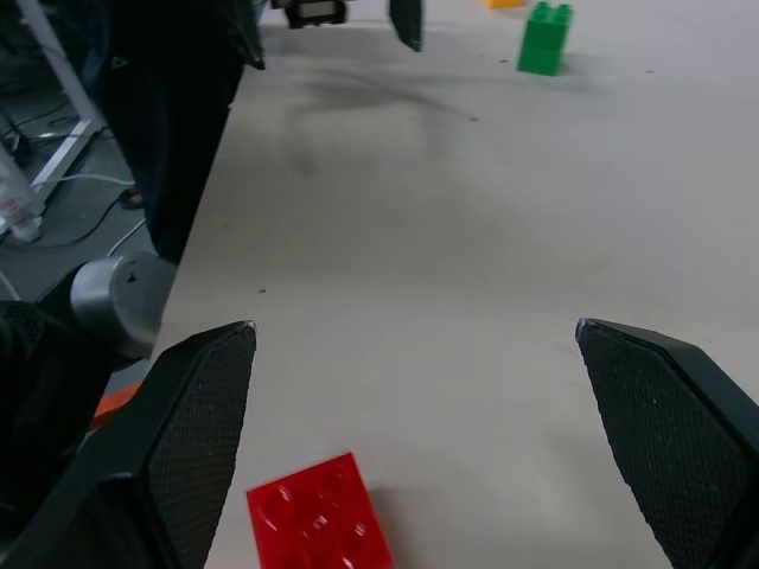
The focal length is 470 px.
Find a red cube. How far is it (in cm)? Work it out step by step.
Location: (317, 513)
Opposite edges: (257, 550), (374, 509)
Size in the image = √((374 − 257)² + (550 − 509)²) = 124 px
Physical size ≈ 2.9 cm
Depth = focal length × physical size ÷ size in the image = 470 × 2.9 ÷ 124 = 11.0 cm
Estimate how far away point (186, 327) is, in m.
0.199
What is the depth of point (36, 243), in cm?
119.5
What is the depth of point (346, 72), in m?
0.352
